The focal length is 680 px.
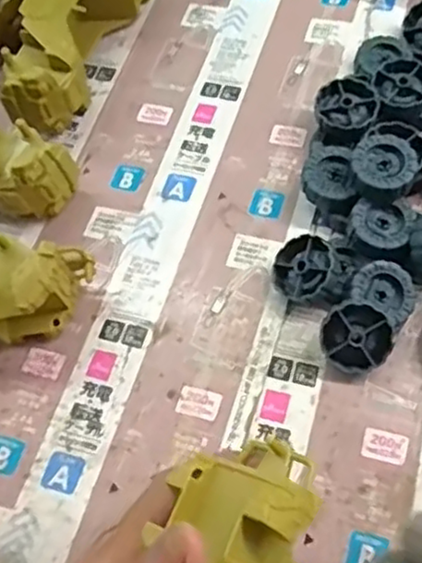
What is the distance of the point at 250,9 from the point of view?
0.519 metres

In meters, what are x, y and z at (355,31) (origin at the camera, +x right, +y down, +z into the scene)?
(0.105, -0.180, 0.493)

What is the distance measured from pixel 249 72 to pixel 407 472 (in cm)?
29.4

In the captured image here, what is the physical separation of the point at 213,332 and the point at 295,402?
63 mm

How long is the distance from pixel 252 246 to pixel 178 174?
0.247 feet

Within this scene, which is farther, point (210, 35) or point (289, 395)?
point (210, 35)

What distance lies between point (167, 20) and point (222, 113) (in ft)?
0.338

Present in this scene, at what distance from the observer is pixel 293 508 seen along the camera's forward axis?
0.245 m

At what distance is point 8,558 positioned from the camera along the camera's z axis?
0.349 m

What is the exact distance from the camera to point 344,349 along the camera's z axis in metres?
0.368

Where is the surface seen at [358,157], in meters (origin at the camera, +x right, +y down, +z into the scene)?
(0.086, -0.072, 0.393)

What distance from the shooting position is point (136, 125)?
47.7 cm

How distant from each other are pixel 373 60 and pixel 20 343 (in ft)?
0.969

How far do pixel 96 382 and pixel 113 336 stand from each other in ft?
0.095

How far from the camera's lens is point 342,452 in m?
0.352

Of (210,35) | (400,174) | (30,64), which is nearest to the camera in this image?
(400,174)

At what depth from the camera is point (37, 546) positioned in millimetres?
350

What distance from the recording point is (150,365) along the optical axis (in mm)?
389

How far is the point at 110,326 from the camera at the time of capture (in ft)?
1.325

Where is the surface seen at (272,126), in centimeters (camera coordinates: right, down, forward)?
(4.2, -10.3, 45.8)

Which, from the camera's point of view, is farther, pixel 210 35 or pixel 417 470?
pixel 210 35

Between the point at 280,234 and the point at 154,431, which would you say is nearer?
the point at 154,431

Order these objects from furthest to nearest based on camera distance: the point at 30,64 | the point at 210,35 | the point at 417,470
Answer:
1. the point at 210,35
2. the point at 30,64
3. the point at 417,470
